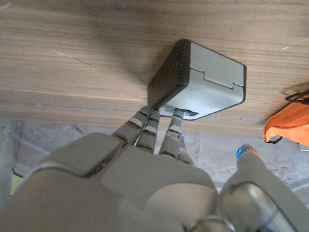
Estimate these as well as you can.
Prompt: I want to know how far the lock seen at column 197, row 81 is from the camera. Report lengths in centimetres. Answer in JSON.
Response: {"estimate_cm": 11}

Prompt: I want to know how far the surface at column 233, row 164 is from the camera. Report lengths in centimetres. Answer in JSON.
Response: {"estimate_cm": 56}

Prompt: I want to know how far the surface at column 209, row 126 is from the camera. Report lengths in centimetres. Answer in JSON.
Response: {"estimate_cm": 47}

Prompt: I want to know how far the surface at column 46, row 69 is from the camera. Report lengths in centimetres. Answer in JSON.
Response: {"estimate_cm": 23}

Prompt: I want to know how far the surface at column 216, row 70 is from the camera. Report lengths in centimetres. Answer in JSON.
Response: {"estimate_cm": 13}

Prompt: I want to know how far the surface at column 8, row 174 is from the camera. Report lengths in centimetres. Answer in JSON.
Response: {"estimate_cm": 66}

